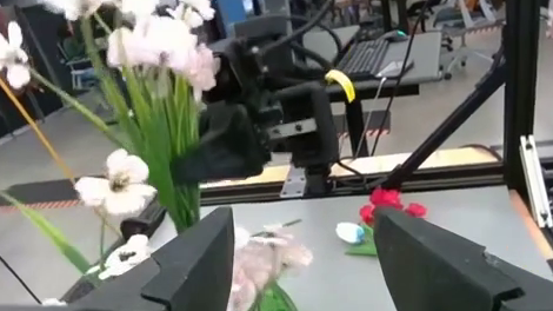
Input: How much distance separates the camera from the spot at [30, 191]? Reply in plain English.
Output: The spot at [30, 191] sits 12.1 ft from the camera.
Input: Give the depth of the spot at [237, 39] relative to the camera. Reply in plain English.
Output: The spot at [237, 39] sits 1.1 ft from the camera.
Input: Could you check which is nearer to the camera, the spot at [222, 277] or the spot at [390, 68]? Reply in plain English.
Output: Out of the spot at [222, 277] and the spot at [390, 68], closest to the camera is the spot at [222, 277].
